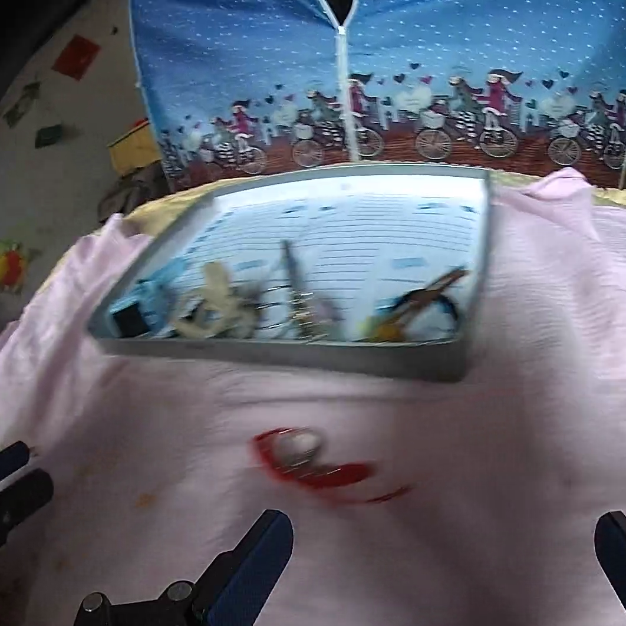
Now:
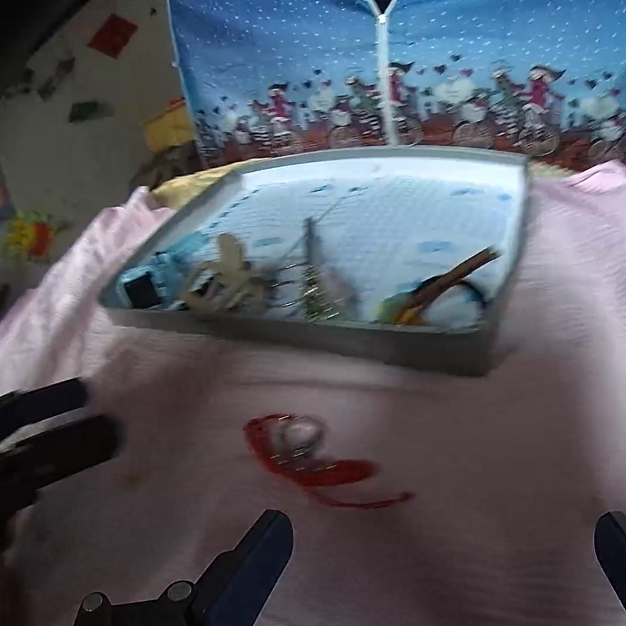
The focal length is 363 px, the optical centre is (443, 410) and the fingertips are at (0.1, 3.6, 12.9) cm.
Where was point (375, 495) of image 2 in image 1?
[375, 491]
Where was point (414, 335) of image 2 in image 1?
[396, 348]
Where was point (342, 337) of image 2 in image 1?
[330, 355]
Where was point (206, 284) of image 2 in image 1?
[194, 310]
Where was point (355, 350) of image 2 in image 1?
[343, 366]
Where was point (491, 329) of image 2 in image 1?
[465, 337]
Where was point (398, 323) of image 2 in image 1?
[380, 339]
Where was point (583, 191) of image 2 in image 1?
[542, 199]
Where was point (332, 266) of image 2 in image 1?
[312, 286]
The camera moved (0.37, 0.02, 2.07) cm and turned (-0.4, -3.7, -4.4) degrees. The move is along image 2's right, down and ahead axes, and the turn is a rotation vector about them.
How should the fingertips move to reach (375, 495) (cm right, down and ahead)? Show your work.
In image 1: (375, 491)
Lens distortion: small
With the camera's turn undone = (375, 491) rotated by (0.4, 3.7, 4.4) degrees = (393, 483)
Parallax in x = 393 − 375 = 18 px
Pixels from centre = 393 − 443 = -50 px
Depth = (focal length × move right − pixels from centre × move ahead) / parallax = (363 × 0.37 − (-50) × 2.07) / 18 = (134.31 − (-103.5)) / 18 = 237.81 / 18 = 13.2 cm
Right of the camera ≈ -2.6 cm
Down from the camera ≈ 3.2 cm
From the fingertips = (right, down, depth) − fingertips = (-2.6, 3.2, 13.2) − (0.1, 3.6, 12.9) = (-2.7, -0.4, 0.3) cm
If I closed now, would that point be between the fingertips? maybe
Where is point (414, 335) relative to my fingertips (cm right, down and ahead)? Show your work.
In image 1: (396, 348)
Lens distortion: small
With the camera's turn undone = (396, 348) rotated by (0.4, 3.7, 4.4) degrees = (425, 343)
Parallax in x = 425 − 414 = 11 px
Pixels from centre = 425 − 443 = -18 px
Depth = (focal length × move right − pixels from centre × move ahead) / parallax = (363 × 0.37 − (-18) × 2.07) / 11 = (134.31 − (-37.26)) / 11 = 171.57 / 11 = 15.6 cm
Right of the camera = (x − centre x) × depth / focal length = (414 − 443) × 15.6 / 363 = -1.2 cm
Down from the camera = (y − centre y) × depth / focal length = (335 − 410) × 15.6 / 363 = -3.2 cm
From the fingertips = (right, down, depth) − fingertips = (-1.2, -3.2, 15.6) − (0.1, 3.6, 12.9) = (-1.3, -6.8, 2.7) cm
If I closed now, would that point be between the fingertips? no
